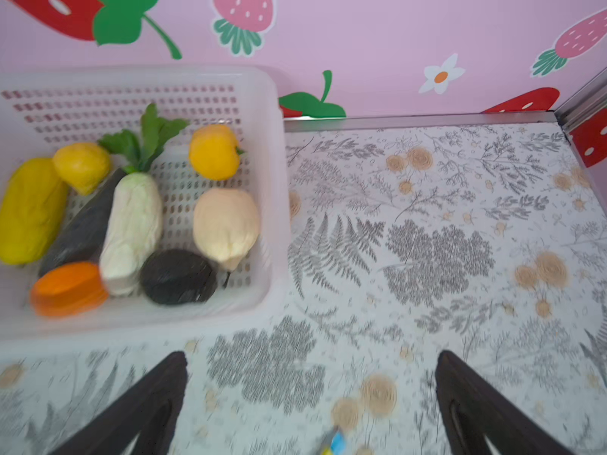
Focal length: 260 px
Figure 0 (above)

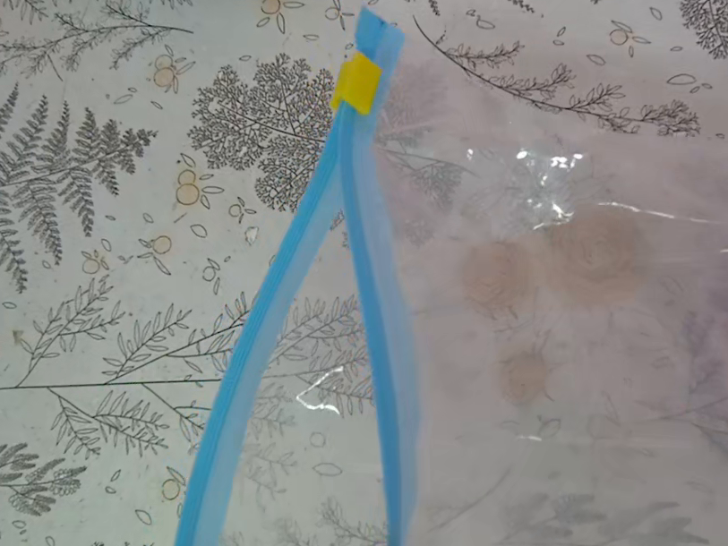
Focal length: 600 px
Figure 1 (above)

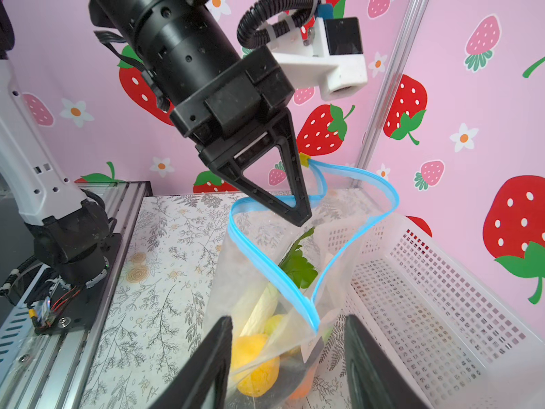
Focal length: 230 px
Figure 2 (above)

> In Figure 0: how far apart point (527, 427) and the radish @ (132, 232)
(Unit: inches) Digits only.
13.1
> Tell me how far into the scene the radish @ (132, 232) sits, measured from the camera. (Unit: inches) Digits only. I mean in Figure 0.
11.3
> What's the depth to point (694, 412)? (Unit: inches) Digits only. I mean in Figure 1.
8.6
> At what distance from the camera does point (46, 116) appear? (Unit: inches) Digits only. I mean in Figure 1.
11.9
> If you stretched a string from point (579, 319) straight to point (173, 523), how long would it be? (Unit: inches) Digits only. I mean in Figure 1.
6.9
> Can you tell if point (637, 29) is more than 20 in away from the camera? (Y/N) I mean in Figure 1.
N.
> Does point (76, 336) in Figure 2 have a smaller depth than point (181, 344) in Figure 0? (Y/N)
N.
